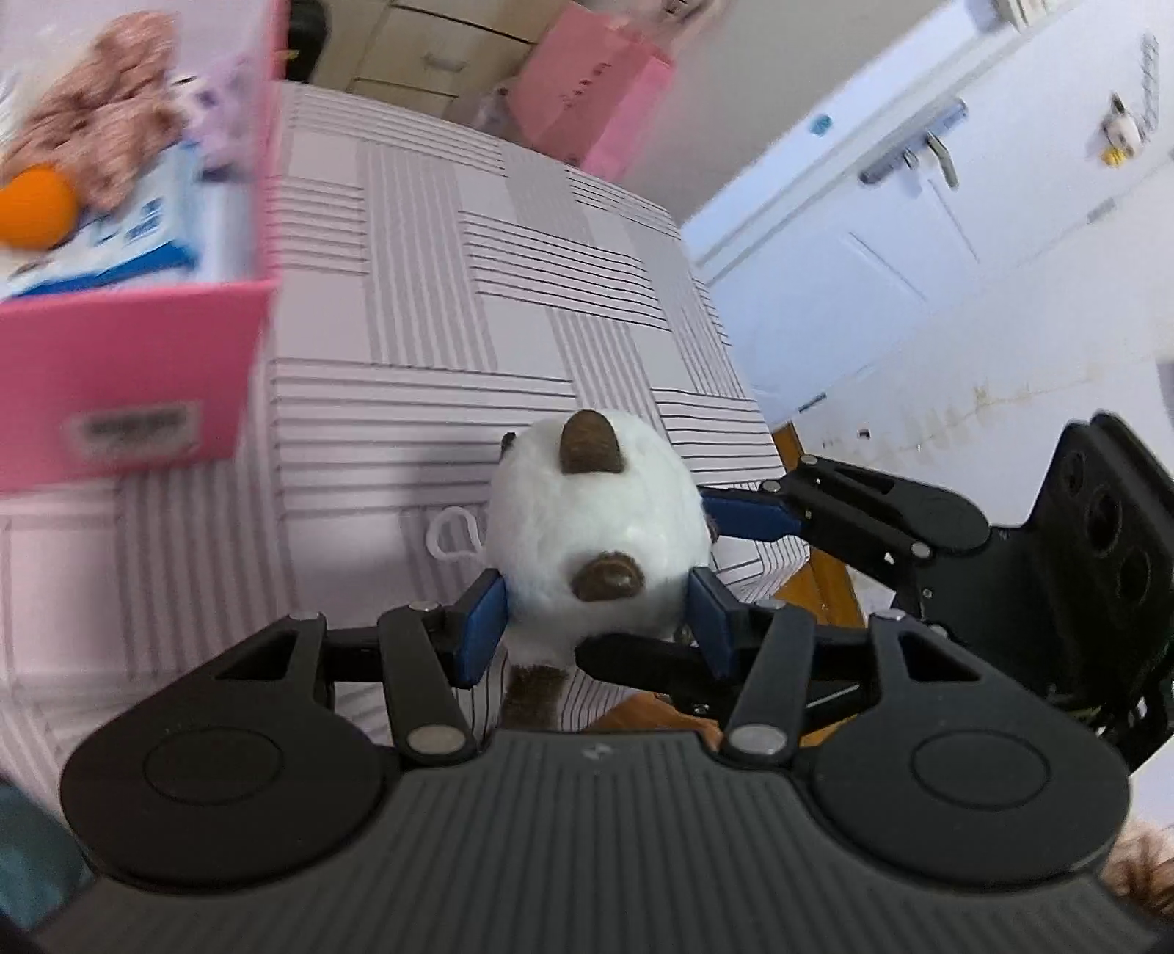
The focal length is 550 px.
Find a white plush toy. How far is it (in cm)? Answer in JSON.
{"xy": [599, 525], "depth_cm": 14.7}
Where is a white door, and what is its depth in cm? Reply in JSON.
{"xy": [918, 243], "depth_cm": 91.4}
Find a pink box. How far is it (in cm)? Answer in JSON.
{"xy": [140, 382], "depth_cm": 11.4}
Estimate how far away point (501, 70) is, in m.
1.003
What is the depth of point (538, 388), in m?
0.317
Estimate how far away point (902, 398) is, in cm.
142.9
